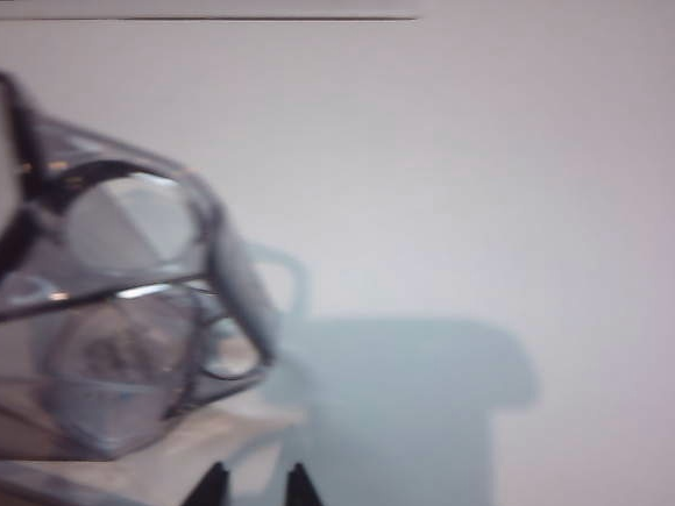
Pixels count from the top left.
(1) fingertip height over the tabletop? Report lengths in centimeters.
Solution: 6.6 cm
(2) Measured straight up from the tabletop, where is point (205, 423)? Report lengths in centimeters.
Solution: 0.0 cm
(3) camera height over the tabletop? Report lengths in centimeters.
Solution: 16.5 cm
